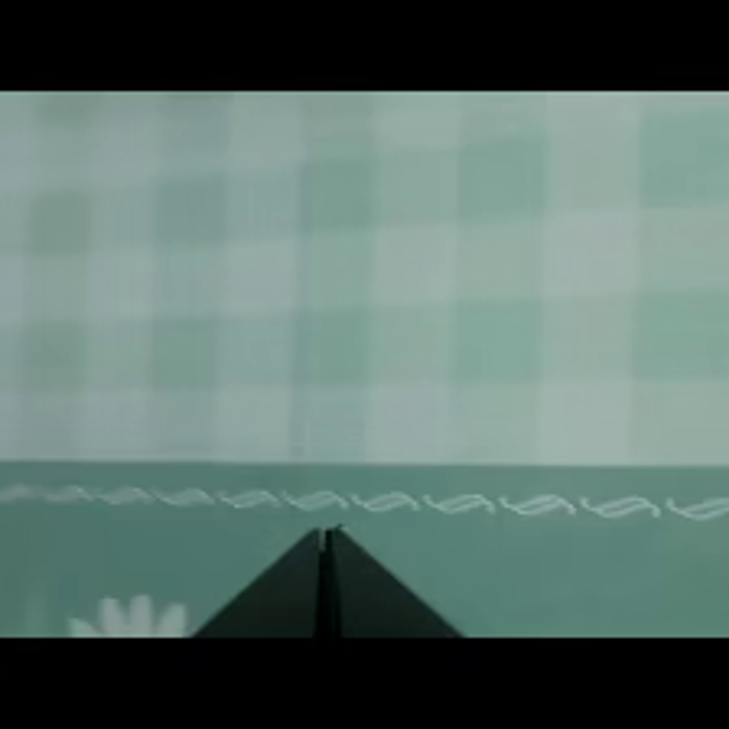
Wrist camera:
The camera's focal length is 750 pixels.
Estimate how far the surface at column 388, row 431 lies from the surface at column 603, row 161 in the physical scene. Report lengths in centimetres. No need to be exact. Approx. 16 cm
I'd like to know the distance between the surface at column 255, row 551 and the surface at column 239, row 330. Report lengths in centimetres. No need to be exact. Approx. 12 cm
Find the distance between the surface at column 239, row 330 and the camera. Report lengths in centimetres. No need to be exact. Approx. 40 cm
